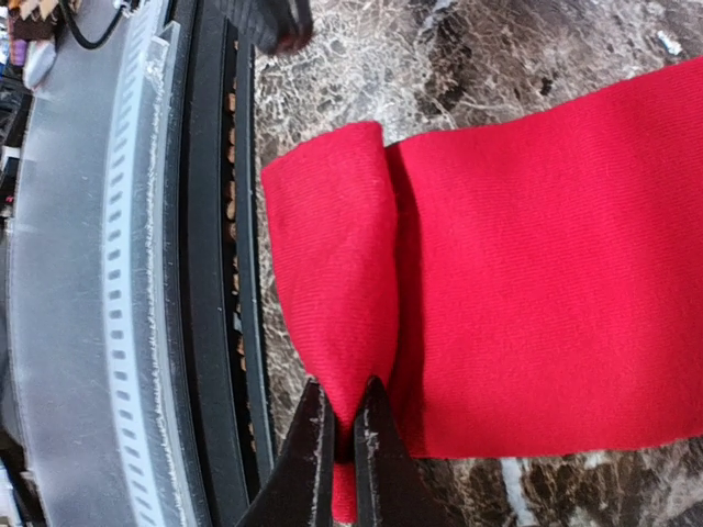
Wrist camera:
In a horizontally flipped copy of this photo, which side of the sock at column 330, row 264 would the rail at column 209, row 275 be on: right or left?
Right
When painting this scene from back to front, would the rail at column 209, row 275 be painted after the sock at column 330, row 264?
No
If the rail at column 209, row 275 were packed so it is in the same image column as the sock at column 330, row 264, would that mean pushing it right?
Yes
